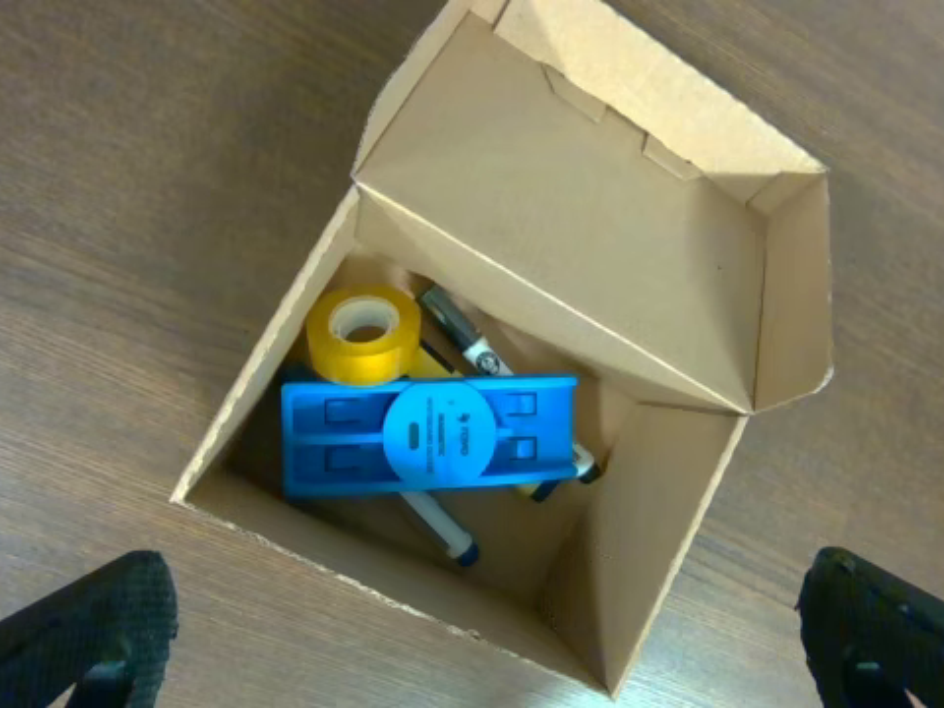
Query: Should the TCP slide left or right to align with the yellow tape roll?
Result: I'm going with left.
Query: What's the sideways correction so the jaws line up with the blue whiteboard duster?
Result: My estimate is 18 millimetres to the left.
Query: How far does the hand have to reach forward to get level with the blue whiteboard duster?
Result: I'd say 186 millimetres.
